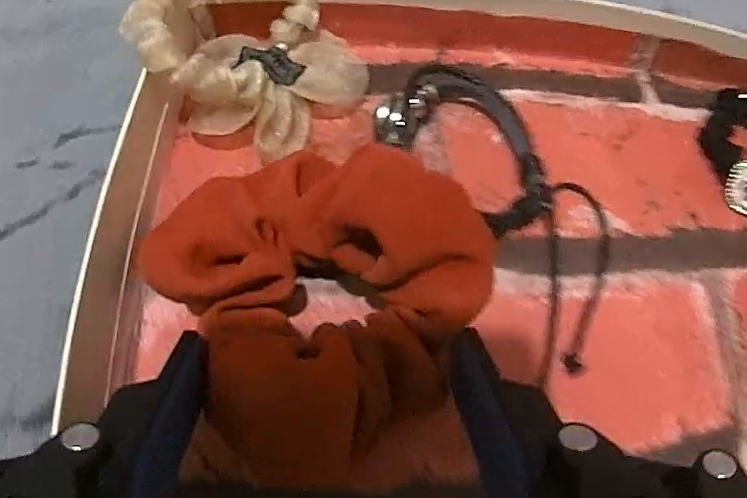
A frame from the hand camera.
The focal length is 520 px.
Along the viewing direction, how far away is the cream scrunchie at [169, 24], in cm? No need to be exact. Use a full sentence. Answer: The cream scrunchie at [169, 24] is at a depth of 16 cm.
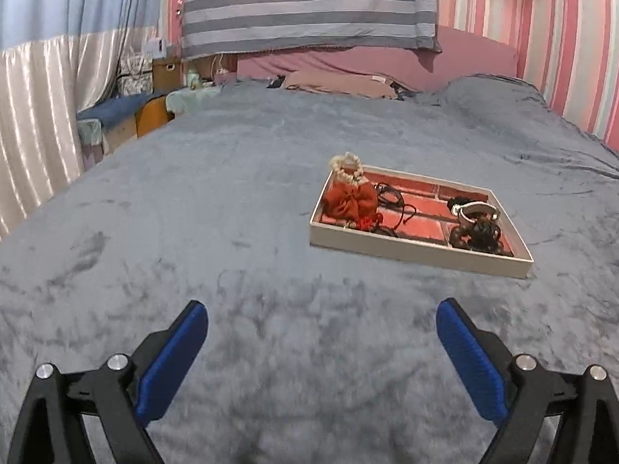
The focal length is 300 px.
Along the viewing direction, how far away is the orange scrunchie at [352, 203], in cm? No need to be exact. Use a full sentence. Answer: The orange scrunchie at [352, 203] is at a depth of 44 cm.
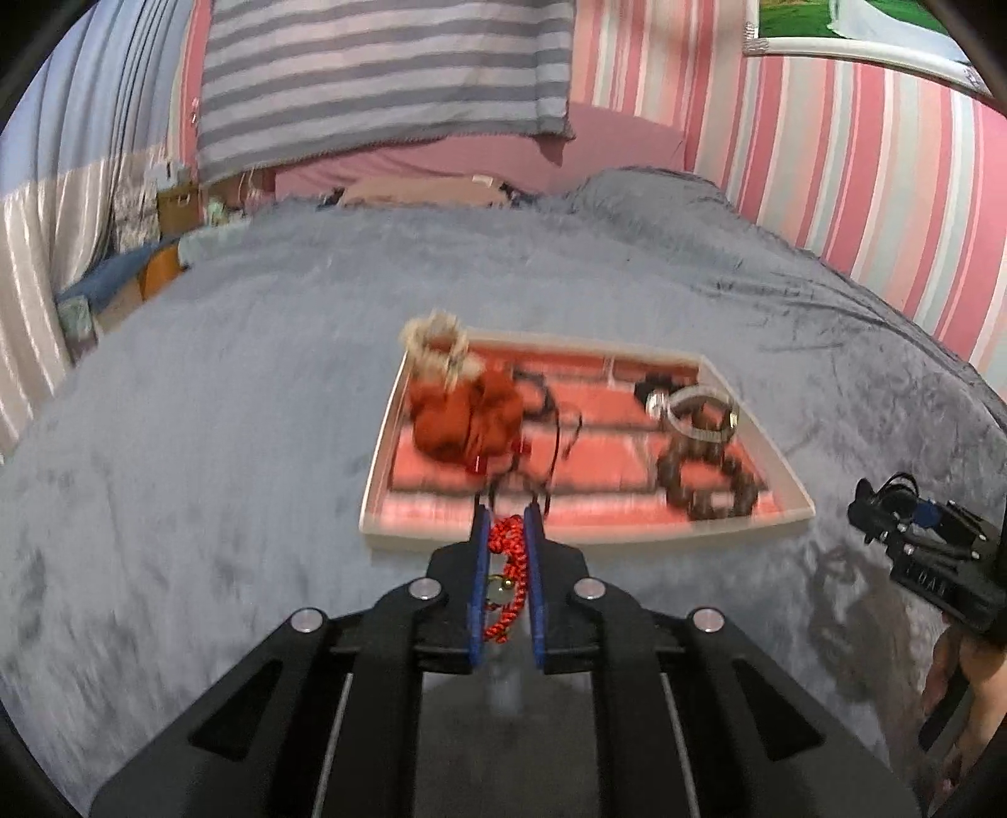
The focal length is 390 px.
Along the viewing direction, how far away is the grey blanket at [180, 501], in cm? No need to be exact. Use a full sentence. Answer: The grey blanket at [180, 501] is at a depth of 21 cm.
